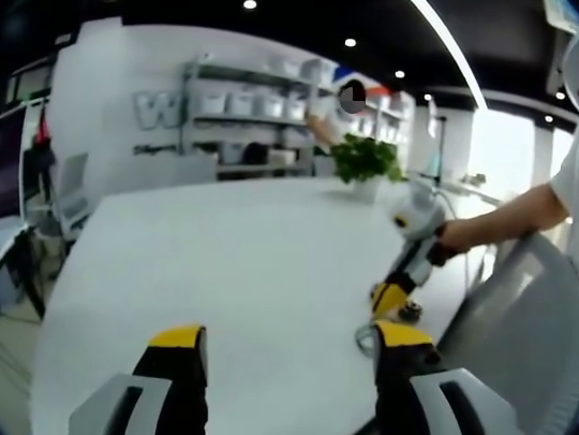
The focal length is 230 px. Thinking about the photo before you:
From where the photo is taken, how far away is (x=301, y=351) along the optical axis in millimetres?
242

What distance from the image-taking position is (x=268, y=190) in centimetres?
106.5

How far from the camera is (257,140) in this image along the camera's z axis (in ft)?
9.49

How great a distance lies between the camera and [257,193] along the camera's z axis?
99.6cm

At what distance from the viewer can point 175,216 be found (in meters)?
0.66

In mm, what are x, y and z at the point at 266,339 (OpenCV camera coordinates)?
(-28, 153, 257)

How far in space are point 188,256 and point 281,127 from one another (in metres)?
2.87

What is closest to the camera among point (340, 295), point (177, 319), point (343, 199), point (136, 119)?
point (177, 319)

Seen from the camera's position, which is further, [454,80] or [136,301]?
[454,80]

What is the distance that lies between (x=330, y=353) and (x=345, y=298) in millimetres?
121

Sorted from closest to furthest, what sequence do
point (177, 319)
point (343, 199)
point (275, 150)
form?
point (177, 319), point (343, 199), point (275, 150)

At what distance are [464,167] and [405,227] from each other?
5.08m

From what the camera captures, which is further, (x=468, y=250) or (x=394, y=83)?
(x=394, y=83)

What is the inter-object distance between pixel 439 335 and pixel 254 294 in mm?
297

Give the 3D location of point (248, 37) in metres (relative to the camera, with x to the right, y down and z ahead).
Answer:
(-0.521, -2.350, 2.258)

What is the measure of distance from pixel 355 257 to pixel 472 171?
4954 mm

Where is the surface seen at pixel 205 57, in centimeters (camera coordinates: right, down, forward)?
(-80.3, -155.2, 170.5)

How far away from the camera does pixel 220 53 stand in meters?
2.18

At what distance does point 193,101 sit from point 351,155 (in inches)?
64.86

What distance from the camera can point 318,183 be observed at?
1.34 metres

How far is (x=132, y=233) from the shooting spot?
1.668 feet

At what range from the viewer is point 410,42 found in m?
2.53

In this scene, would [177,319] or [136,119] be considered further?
[136,119]
